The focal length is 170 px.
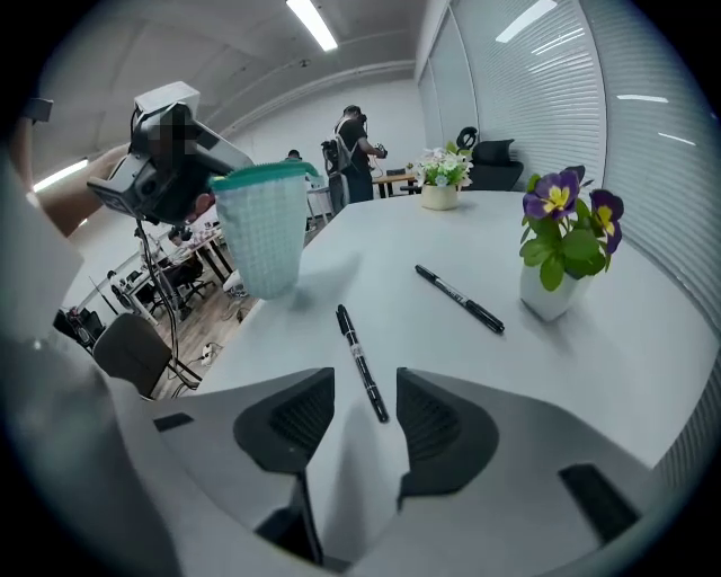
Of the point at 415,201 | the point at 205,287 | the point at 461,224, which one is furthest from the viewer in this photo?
the point at 205,287

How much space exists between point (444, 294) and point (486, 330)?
0.07 meters

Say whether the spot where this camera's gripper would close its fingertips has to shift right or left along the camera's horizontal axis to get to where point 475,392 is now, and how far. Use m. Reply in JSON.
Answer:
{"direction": "right", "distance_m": 0.060}

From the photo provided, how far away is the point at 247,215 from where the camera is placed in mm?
144

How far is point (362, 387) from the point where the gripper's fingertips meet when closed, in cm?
4.7

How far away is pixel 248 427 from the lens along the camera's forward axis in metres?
0.04

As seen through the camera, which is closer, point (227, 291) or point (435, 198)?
point (435, 198)

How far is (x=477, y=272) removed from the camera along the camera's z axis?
229 millimetres

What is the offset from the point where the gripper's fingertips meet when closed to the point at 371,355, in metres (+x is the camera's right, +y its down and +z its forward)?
(0.013, 0.015, 0.055)

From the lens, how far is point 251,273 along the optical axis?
0.18 meters

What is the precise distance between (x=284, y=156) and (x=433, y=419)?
449.7cm

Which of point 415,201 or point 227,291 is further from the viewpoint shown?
point 227,291

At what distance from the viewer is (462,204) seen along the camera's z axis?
1.719 ft

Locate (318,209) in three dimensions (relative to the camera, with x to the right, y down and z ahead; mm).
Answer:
(-1043, -1737, 3561)

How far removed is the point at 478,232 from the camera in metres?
0.33

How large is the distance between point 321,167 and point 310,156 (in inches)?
13.86

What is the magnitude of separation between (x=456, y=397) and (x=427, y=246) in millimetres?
298

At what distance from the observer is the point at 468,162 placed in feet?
1.30

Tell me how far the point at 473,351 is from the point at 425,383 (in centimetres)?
9.2

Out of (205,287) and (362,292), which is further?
(205,287)

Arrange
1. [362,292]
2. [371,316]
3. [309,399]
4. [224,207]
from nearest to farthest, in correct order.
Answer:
1. [309,399]
2. [224,207]
3. [371,316]
4. [362,292]

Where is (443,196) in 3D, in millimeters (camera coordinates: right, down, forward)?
(245, -281, 470)

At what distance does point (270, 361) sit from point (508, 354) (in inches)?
9.80

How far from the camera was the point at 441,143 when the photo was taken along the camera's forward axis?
1.85 meters

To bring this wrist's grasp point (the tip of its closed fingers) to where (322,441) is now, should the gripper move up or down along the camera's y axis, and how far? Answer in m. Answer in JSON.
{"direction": "down", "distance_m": 0.067}

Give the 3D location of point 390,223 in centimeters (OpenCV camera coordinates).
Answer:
(7.3, -18.0, 46.8)

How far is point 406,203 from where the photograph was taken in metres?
0.65
